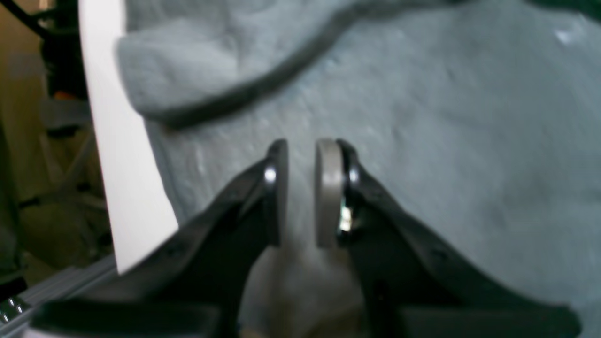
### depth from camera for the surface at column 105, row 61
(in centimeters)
approx. 19.9cm

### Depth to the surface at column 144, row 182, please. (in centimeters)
approx. 21.3cm

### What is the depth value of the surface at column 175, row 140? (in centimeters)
approx. 18.5cm

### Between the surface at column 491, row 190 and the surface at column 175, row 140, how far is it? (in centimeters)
approx. 20.7cm

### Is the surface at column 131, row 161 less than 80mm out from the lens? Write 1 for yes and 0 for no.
0

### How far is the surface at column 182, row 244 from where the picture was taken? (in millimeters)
approx. 64mm

